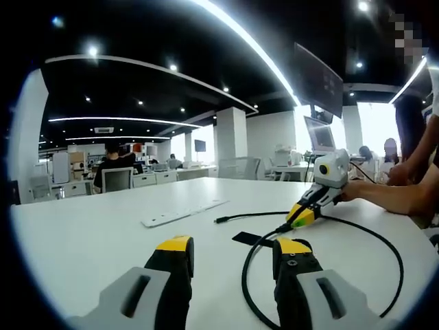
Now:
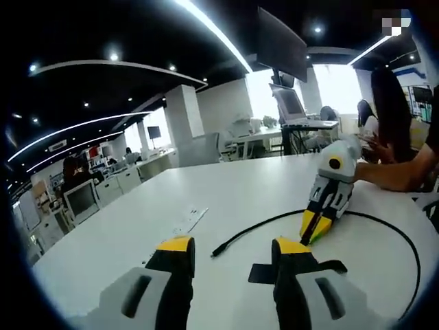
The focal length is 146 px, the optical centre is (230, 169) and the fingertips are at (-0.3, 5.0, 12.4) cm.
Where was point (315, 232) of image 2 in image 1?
[298, 217]
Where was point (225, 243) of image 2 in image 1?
[228, 217]
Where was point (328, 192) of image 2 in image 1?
[318, 194]
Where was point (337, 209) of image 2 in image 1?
[321, 205]
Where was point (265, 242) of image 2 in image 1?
[262, 225]
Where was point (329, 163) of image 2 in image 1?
[319, 169]
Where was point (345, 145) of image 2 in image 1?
[334, 156]
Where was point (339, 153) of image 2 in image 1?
[327, 161]
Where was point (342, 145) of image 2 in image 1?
[332, 156]
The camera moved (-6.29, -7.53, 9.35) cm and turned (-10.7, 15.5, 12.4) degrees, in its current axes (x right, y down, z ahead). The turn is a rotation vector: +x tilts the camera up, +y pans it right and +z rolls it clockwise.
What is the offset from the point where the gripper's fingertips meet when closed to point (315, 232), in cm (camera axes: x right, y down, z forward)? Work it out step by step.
Match in image 1: (298, 217)
Lens distortion: too large to triangulate
Depth by eye ≈ 18.3 cm
Right of the camera ≈ 13.3 cm
Down from the camera ≈ 9.7 cm
From the fingertips = (right, down, depth) - fingertips = (13.3, 9.7, 18.3) - (-0.3, 5.0, 12.4) = (13.6, 4.7, 5.9) cm
Between the fingers? no
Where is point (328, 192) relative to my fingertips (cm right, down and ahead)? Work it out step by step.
Match in image 1: (318, 194)
Lens distortion: noticeable, but triangulation still works here
With the camera's turn undone = (318, 194) rotated by (10.7, -15.5, -12.4) degrees = (271, 152)
Shift in x = 271 - 328 = -57 px
Pixels from centre = 271 - 230 = 41 px
Depth = (focal length × move right - pixels from centre × move ahead) / shift = (146 × (-6.29) - 41 × 9.35) / (-57) = (-918.34 - 383.35) / (-57) = -1301.69 / (-57) = 22.8 cm
Right of the camera ≈ 18.5 cm
Down from the camera ≈ 4.2 cm
From the fingertips = (right, down, depth) - fingertips = (18.5, 4.2, 22.8) - (-0.3, 5.0, 12.4) = (18.8, -0.8, 10.4) cm
Between the fingers? no
